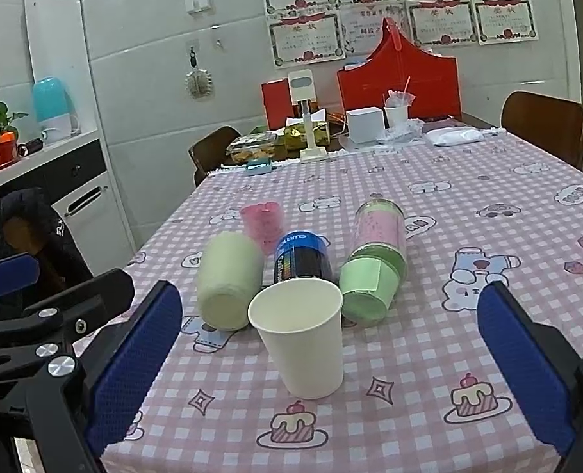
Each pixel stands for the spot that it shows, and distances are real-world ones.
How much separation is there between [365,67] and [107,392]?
130.8 centimetres

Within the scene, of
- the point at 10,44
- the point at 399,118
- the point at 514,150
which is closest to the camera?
the point at 514,150

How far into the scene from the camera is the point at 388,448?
0.255m

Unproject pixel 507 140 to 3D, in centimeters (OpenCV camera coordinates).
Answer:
(54.2, -22.9, 86.5)

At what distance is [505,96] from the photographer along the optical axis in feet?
4.506

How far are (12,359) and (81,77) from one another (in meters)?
1.777

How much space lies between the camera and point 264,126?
4.985 feet

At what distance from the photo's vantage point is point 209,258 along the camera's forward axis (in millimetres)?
437

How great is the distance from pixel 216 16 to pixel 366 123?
78.2cm

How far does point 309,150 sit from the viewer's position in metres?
1.054

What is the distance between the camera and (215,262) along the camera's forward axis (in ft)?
1.406

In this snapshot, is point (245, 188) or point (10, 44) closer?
point (245, 188)

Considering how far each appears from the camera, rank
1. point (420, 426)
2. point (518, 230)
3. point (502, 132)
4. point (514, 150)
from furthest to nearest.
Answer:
point (502, 132) > point (514, 150) > point (518, 230) > point (420, 426)

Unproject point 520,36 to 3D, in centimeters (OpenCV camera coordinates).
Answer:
(92.9, -78.9, 125.7)

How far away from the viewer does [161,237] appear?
69.6cm

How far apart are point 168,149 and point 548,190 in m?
1.439

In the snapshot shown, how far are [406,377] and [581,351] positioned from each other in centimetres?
16.1

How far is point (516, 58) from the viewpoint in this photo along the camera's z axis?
130.1 cm

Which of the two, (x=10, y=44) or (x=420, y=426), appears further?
(x=10, y=44)

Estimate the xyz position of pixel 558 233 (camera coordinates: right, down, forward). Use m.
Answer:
(0.356, 0.009, 0.445)

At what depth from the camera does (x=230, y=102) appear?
149.2cm

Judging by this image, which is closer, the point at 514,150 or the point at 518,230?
the point at 518,230

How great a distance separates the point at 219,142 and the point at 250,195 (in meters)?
0.478
